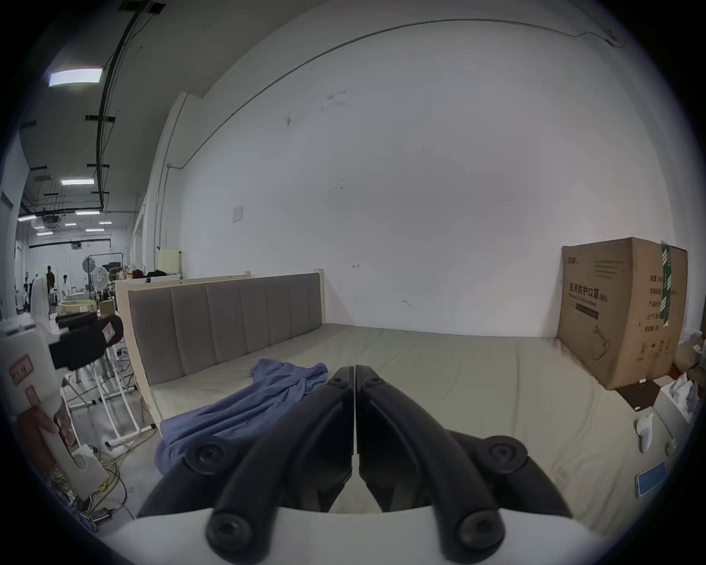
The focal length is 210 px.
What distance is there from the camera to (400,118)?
109.2 cm

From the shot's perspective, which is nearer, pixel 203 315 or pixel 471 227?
pixel 203 315

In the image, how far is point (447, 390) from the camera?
0.55 metres

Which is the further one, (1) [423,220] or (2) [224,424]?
(1) [423,220]

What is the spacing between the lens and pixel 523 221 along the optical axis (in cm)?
84.5

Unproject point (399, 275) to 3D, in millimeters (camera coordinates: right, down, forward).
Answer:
(276, -42, 1214)

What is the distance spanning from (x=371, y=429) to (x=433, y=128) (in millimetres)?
1467

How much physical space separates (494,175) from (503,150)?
7.28 inches

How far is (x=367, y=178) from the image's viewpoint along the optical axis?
1248 mm

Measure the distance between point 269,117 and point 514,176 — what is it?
2.31 meters

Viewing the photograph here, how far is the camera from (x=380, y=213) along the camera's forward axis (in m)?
1.23

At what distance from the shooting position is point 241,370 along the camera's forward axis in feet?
2.34

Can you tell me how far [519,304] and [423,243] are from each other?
650mm

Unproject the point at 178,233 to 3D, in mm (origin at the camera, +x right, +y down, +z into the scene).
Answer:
(-3328, -952, 3006)

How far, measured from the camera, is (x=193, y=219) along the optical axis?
2.58 meters

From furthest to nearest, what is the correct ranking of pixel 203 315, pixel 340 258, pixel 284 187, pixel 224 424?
pixel 284 187 → pixel 340 258 → pixel 203 315 → pixel 224 424

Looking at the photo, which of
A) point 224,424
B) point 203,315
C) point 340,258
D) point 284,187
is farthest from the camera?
point 284,187

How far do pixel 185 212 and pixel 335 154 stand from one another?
3.20 m

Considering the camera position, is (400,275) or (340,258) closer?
(400,275)

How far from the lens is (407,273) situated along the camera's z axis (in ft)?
3.90

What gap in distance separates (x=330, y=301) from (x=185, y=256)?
3.13m

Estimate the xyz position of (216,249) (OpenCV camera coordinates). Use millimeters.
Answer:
(-1690, -412, 2215)

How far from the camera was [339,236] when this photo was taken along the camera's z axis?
1.38m
